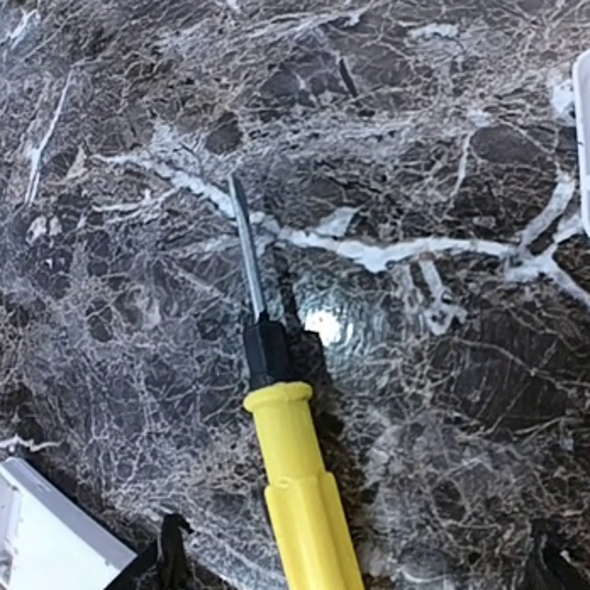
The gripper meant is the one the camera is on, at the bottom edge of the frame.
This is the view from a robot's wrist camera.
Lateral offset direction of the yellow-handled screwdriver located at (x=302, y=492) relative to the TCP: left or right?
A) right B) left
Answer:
B
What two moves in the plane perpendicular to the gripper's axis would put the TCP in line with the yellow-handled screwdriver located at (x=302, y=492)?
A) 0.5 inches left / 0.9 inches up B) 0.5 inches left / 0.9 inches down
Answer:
B
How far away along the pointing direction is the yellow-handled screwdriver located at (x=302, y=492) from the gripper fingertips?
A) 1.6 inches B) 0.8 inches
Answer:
A
